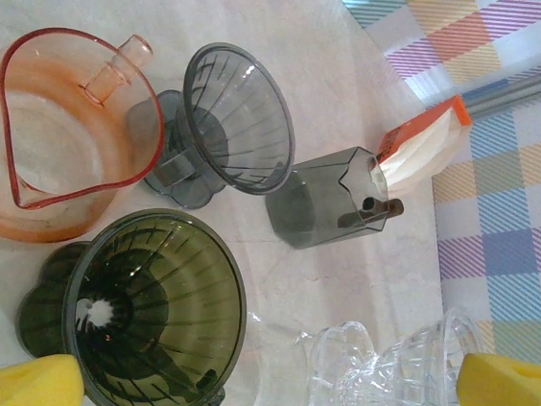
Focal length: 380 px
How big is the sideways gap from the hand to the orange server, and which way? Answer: Left by 13.3 centimeters
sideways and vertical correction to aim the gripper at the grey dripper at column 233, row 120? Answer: Left by 2.6 centimeters; up by 2.0 centimeters
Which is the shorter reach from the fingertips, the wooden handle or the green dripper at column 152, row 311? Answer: The green dripper
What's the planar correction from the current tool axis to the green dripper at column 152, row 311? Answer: Left by 7.4 centimeters; down by 8.1 centimeters
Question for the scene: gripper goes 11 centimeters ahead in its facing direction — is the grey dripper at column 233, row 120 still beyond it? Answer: Yes
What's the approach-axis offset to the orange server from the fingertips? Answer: 17.4 centimeters
